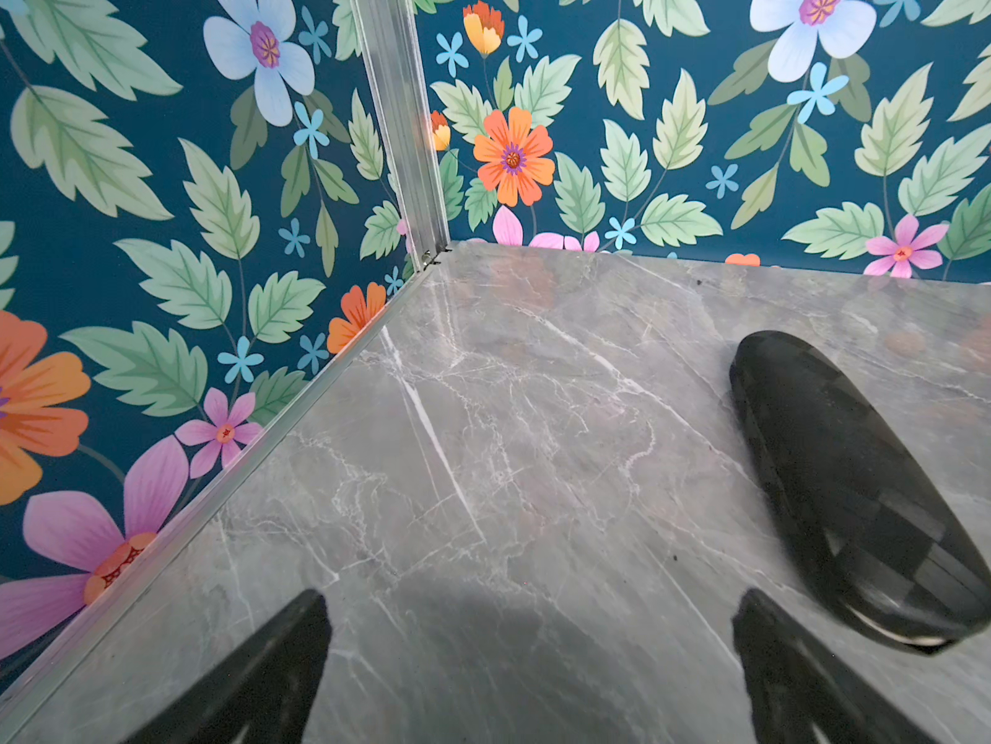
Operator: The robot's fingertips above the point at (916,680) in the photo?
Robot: yes
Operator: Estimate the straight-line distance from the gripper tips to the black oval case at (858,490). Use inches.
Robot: 6.0 in
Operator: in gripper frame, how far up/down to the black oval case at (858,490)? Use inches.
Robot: 1.1 in down
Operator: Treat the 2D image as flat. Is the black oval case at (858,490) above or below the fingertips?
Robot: above
